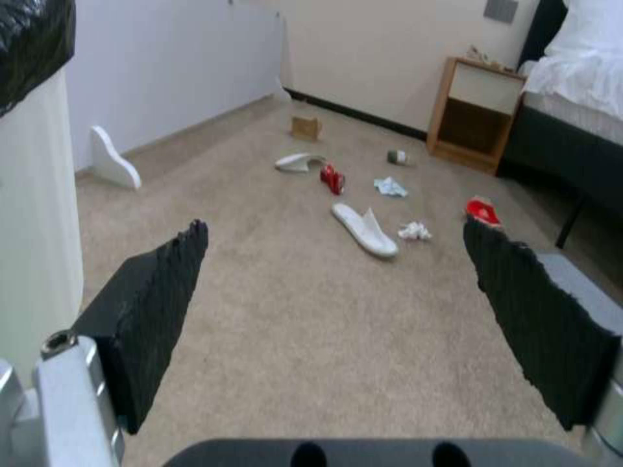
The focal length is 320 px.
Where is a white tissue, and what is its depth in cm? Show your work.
Pixel: (414, 231)
Endpoints: (399, 230), (428, 230)
Apparent size = 428 − 399 = 29 px
Physical size ≈ 9.7 cm
Distance from the camera = focal length × physical size ÷ apparent size = 320 × 9.7 ÷ 29 = 107.0 cm
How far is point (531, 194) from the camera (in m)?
1.761
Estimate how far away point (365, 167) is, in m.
1.507
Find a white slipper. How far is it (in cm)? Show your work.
Pixel: (364, 227)
Endpoints: (355, 238), (375, 220)
Apparent size = √((375 − 355)² + (238 − 220)²) = 27 px
Physical size ≈ 7.8 cm
Distance from the camera = focal length × physical size ÷ apparent size = 320 × 7.8 ÷ 27 = 92.4 cm
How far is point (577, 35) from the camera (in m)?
1.672
